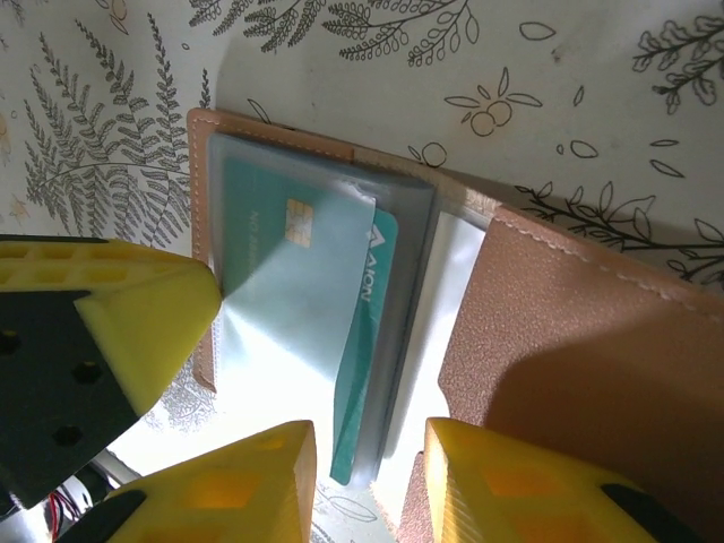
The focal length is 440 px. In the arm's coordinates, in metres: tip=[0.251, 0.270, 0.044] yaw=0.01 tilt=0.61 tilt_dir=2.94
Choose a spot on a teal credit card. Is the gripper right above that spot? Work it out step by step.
Teal credit card: pixel (355, 368)
Going straight down, the gripper lands at: (425, 382)
Offset right in the image ~ -0.015 m
Offset up in the image ~ 0.004 m
Image right, in the arm's axes = (cos(yaw), sin(yaw)) = (cos(0.01), sin(0.01)) = (1.000, 0.010)
Image up, in the arm's axes = (-sin(yaw), cos(yaw)) = (-0.010, 1.000)
Move = offset right * image right + offset up * image up = -0.015 * (1.000, 0.010) + 0.004 * (-0.010, 1.000) = (-0.015, 0.004) m
Target = tip + move = (0.251, 0.270) + (-0.015, 0.004) = (0.236, 0.274) m
Length of the move = sqrt((-0.015)**2 + 0.004**2) = 0.016 m
Lined up (within 0.02 m)? 0.016 < 0.02, so yes
